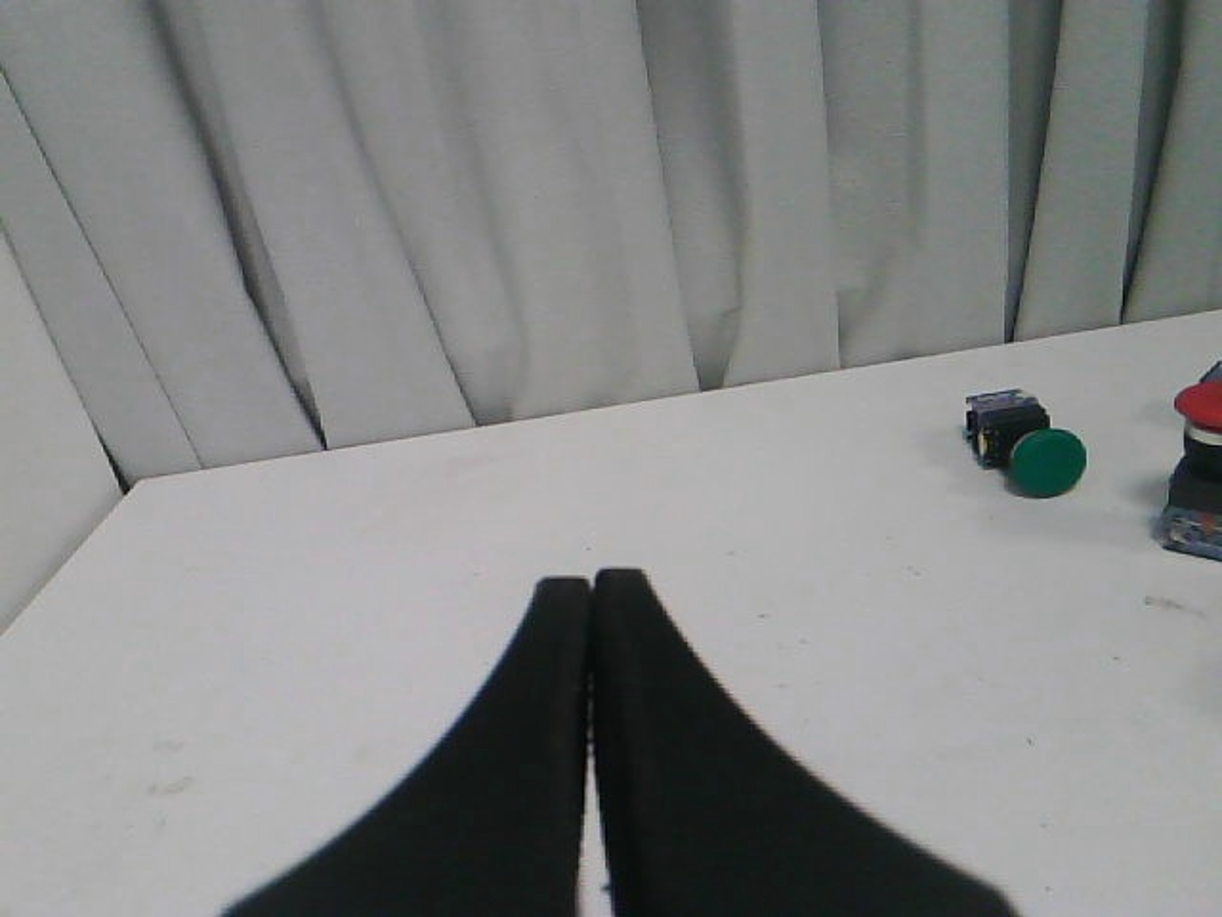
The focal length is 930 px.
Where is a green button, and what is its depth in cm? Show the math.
Position in the image: (1051, 457)
Edge pixels: (1011, 462), (1085, 462)
Span in pixels = 1085 - 1011 = 74 px
Actual span ≈ 3.7 cm
Depth = focal length · actual span / span in pixels = 930 · 3.7 / 74 = 46.5 cm
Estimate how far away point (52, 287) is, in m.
0.637
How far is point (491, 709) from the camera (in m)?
0.085
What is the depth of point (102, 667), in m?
0.516
